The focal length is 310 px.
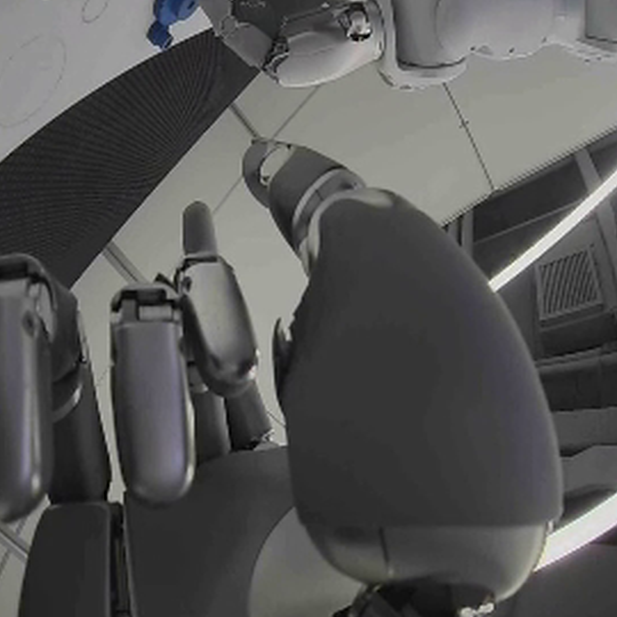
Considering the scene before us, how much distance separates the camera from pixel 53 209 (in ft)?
1.103

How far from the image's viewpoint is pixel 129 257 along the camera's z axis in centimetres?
123.4

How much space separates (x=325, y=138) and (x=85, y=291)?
1164 mm

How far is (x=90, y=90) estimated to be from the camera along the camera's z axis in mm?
216

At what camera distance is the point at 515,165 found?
3.903 feet

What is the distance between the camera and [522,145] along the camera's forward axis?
3.826 ft

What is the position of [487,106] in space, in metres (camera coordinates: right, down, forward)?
(0.801, -0.683, 1.104)

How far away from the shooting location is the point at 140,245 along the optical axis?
4.014 feet

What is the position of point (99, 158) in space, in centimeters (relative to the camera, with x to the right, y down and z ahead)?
(-31.9, -17.9, 37.9)

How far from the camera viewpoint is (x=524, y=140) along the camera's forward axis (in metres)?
1.153

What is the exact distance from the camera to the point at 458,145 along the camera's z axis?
47.17 inches

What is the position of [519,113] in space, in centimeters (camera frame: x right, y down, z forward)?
(97.4, -67.5, 109.7)

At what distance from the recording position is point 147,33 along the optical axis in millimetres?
227
